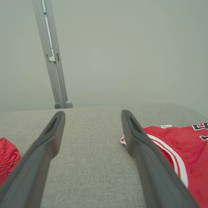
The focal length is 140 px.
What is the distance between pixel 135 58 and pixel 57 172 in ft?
2.01

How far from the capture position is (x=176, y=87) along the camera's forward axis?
30.95 inches

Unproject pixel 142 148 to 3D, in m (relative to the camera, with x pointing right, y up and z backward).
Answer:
(0.020, -0.023, -0.078)

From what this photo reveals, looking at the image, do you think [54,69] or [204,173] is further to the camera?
[54,69]

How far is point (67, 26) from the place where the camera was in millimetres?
614

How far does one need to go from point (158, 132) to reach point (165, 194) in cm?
25.2

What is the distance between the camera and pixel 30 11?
56.4cm

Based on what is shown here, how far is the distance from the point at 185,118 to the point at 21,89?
0.74m

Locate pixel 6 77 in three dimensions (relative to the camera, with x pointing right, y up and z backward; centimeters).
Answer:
(-51.0, 13.8, -68.3)

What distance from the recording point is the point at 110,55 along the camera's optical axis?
687 mm

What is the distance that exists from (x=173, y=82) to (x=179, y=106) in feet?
1.03

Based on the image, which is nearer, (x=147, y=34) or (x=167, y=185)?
(x=167, y=185)

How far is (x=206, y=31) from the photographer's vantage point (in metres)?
0.66

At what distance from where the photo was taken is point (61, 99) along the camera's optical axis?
0.77 m

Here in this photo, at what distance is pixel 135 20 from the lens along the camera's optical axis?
0.62m

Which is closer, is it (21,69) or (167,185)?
(167,185)

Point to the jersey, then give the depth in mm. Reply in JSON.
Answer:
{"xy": [206, 161], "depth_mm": 238}

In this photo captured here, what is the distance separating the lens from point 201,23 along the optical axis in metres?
0.65
